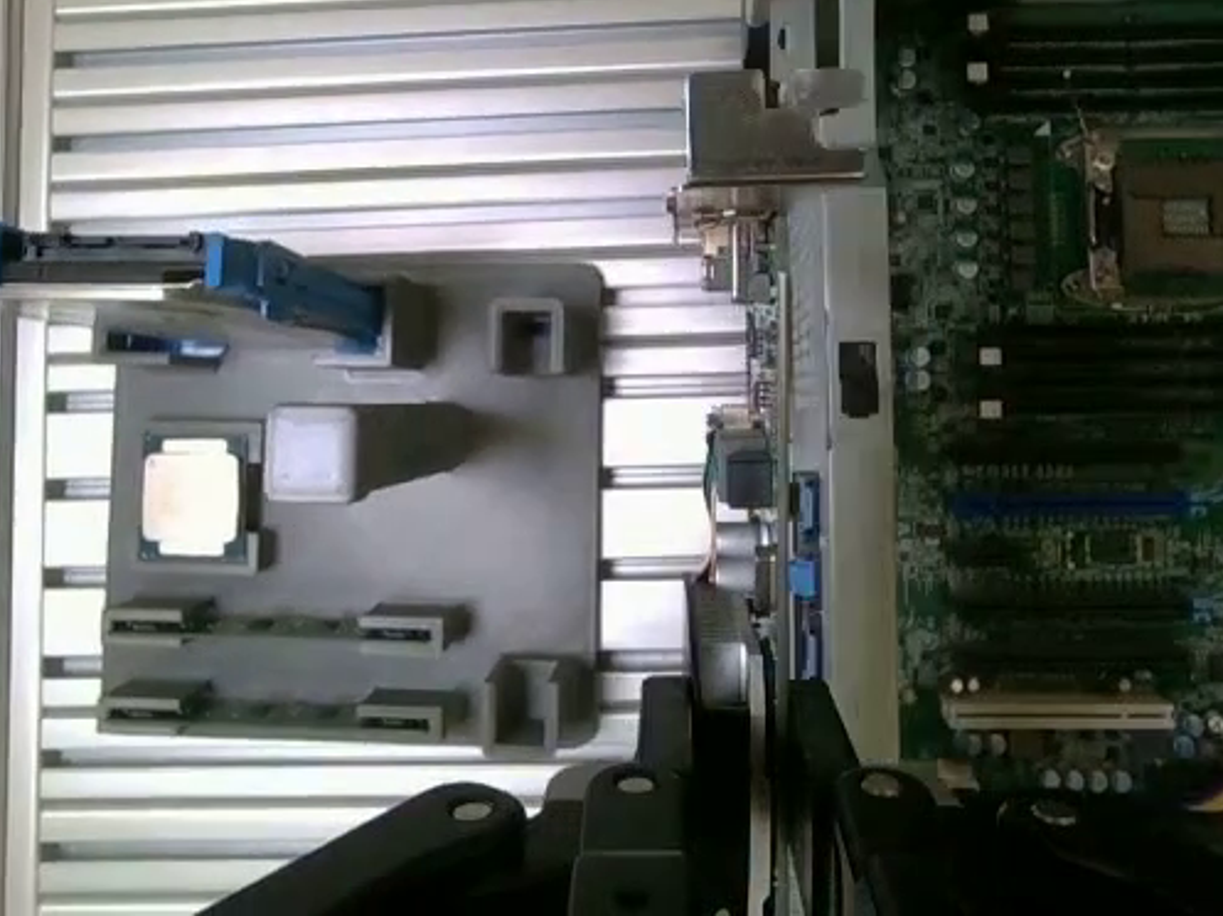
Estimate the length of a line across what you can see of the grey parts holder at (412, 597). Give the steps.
Actual span ~ 21.3 cm
Edges: (113, 497), (595, 512)
Apparent span = sqrt((595 - 113)**2 + (512 - 497)**2) = 482 px
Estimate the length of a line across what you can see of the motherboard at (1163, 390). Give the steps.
Actual span ~ 31.4 cm
Edges: (1163, 3), (1163, 771)
Apparent span = 771 - 3 = 768 px
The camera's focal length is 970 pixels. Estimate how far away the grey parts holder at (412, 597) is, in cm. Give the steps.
Depth = focal length * actual span / apparent span = 970 * 21.3 / 482 = 42.9 cm
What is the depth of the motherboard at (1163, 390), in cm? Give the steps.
Depth = focal length * actual span / apparent span = 970 * 31.4 / 768 = 39.7 cm
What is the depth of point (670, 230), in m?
0.422
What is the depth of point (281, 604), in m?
0.415
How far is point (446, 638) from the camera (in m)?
0.396
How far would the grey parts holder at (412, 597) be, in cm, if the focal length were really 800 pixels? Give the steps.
Depth = focal length * actual span / apparent span = 800 * 21.3 / 482 = 35.4 cm
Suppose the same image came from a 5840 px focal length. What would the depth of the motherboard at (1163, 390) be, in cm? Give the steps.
Depth = focal length * actual span / apparent span = 5840 * 31.4 / 768 = 238.8 cm
